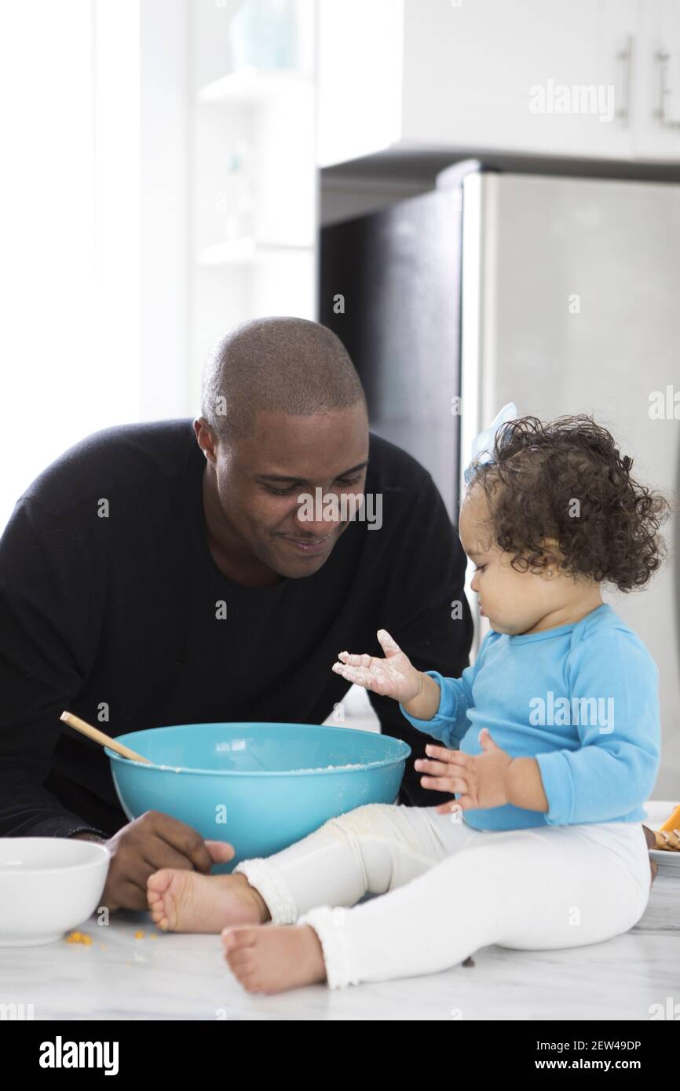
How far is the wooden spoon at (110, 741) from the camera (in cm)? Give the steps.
Edge pixels: (61, 713), (147, 765)
Actual span across the line of sight: about 8.2 cm
Span in pixels = sqrt((147 - 61)^2 + (765 - 713)^2) = 100 px
Focal length: about 1310 px
Depth = focal length * actual span / span in pixels = 1310 * 8.2 / 100 = 107.4 cm
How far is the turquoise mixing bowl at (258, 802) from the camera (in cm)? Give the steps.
Edge pixels: (106, 754), (410, 754)
Actual span across the line of sight: about 24.5 cm
Span in pixels = 410 - 106 = 304 px
Depth = focal length * actual span / span in pixels = 1310 * 24.5 / 304 = 105.6 cm
